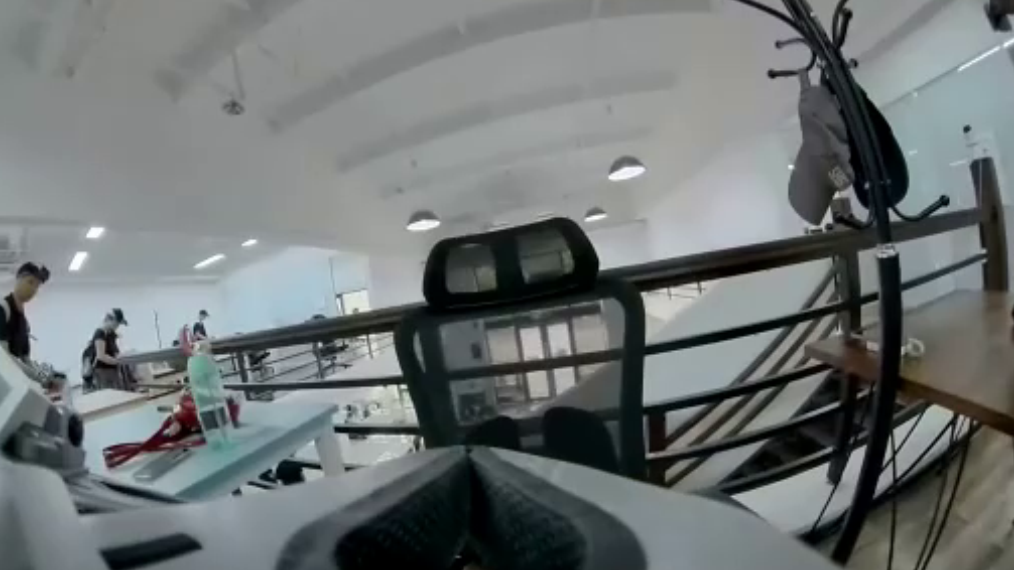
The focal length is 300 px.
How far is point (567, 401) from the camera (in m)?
0.559
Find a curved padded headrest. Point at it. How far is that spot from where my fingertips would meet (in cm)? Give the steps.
Where the fingertips would meet: pixel (447, 443), depth ≈ 10.7 cm
Curved padded headrest: pixel (539, 260), depth ≈ 62.1 cm
Ahead = object depth − fingertip depth = 62.1 − 10.7 = 51.4 cm
Right of the fingertips ≈ 16.0 cm
Down from the fingertips ≈ -13.6 cm
Straight-line distance = √(ahead² + right² + down²) = √(51.4² + 16.0² + (-13.6)²) = 55.5 cm
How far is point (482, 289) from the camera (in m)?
0.636
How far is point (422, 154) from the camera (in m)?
4.470
